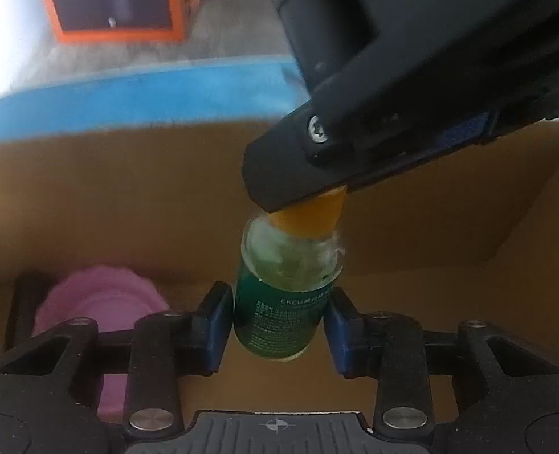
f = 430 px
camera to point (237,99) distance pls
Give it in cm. 29.6 cm
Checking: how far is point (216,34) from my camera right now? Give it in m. 1.068 m
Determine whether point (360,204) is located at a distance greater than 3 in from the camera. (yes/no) yes
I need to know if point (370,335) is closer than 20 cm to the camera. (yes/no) yes
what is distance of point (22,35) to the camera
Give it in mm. 936 mm
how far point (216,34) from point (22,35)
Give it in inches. 21.9 in
